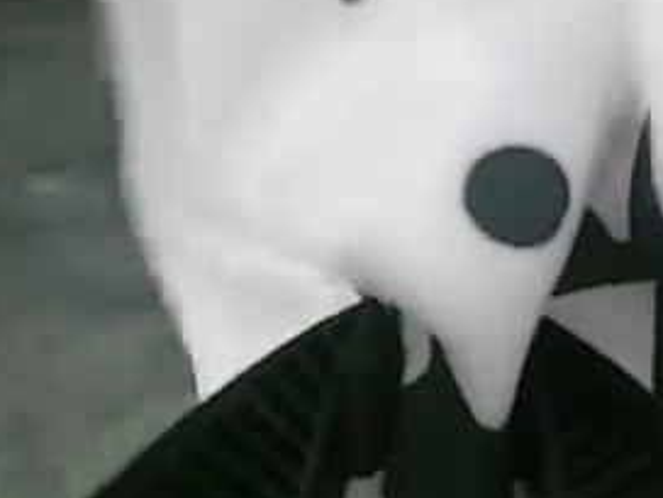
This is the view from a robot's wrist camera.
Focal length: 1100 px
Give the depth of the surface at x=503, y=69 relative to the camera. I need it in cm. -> About 11.9 cm.
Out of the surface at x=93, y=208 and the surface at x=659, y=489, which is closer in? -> The surface at x=659, y=489.
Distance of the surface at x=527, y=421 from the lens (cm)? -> 11.4 cm.
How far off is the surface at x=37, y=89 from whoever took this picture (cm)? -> Its depth is about 14.4 cm.
